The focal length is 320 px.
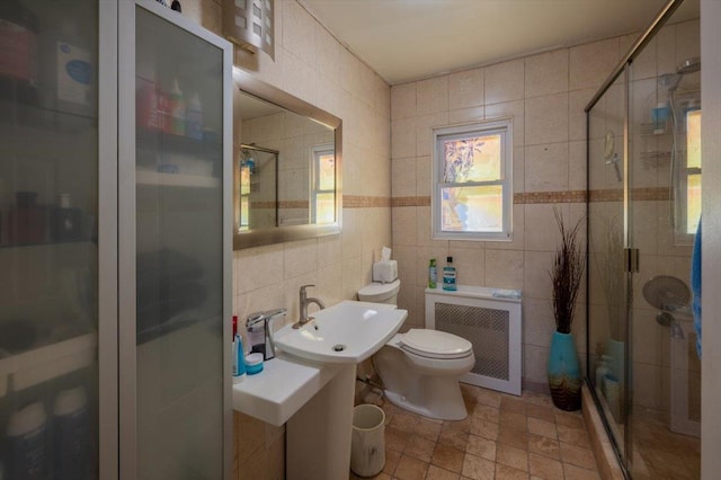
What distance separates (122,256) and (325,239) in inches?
49.5

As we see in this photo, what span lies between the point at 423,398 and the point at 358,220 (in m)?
1.27

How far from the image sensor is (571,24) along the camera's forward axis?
75.1 inches

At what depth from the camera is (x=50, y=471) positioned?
608mm

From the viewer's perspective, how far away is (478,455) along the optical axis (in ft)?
5.65

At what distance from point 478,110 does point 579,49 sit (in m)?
0.71

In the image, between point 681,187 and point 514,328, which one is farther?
point 514,328

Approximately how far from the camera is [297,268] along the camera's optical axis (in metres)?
1.65

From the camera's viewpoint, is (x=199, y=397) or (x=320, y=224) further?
(x=320, y=224)

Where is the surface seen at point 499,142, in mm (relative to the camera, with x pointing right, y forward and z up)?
(1070, 2443, 749)

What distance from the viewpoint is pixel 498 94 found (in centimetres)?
236

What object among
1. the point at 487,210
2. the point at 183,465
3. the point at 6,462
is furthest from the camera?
the point at 487,210

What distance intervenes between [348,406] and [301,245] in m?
0.80

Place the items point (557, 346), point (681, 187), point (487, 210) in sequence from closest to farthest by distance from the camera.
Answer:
point (681, 187)
point (557, 346)
point (487, 210)

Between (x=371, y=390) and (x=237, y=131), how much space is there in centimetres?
190

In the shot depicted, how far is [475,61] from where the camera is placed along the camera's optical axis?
2346 mm

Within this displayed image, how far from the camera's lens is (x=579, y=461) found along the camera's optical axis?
1.68 metres

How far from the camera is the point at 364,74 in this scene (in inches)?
91.1

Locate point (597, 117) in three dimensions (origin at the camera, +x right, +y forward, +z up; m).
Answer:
(1.50, 2.01, 0.77)

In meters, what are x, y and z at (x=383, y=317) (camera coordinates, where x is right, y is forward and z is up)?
(0.12, 1.71, -0.41)

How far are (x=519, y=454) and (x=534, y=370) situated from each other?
2.45ft

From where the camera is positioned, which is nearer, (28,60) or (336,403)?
(28,60)

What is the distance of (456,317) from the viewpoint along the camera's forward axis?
7.98ft
